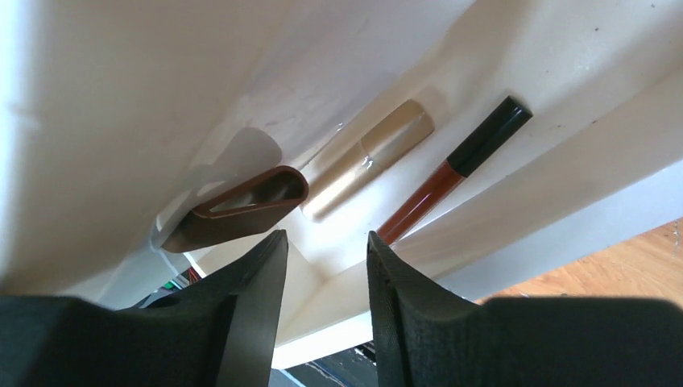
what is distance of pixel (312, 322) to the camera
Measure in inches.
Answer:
8.7 in
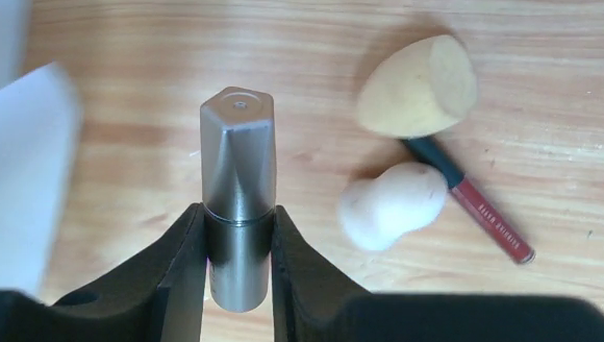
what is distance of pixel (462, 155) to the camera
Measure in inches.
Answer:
9.5 in
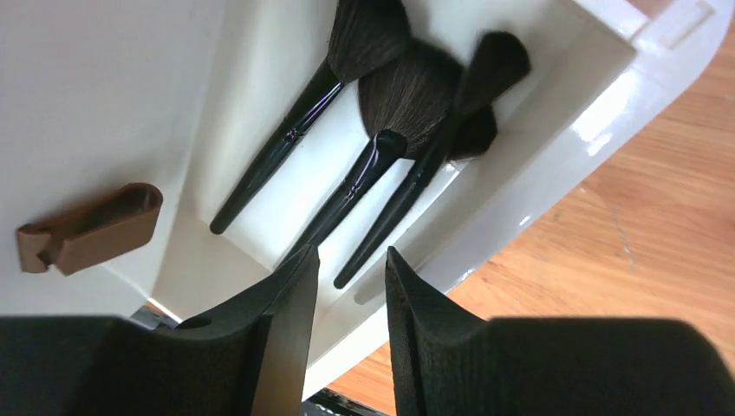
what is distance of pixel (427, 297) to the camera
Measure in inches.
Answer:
3.6 in
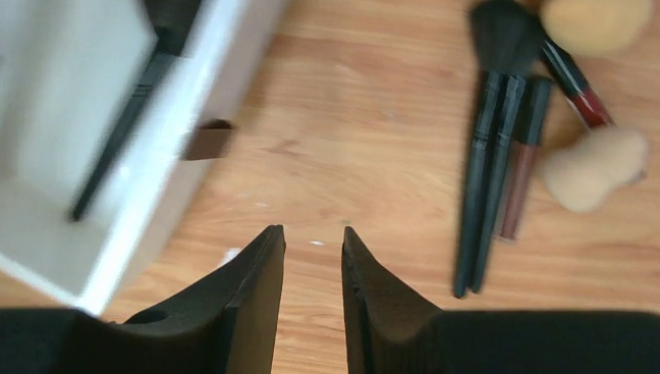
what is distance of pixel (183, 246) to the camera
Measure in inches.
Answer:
12.6 in
